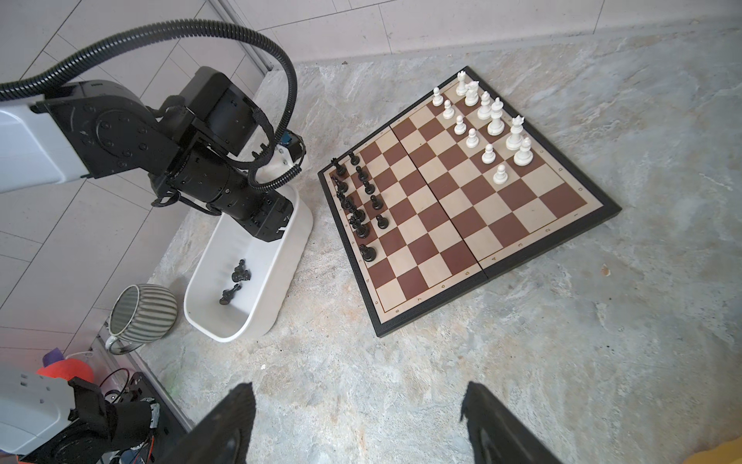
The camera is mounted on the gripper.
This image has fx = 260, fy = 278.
If a caption for this image read 'the black pawn at column 367, row 250 is on the left, the ribbed grey mug at column 145, row 308 is on the right', would the caption contain an error? Yes.
Suppose the black pawn at column 367, row 250 and the ribbed grey mug at column 145, row 308 swapped positions. From the camera's view, which side of the ribbed grey mug at column 145, row 308 would the black pawn at column 367, row 250 sit on, left or right? Left.
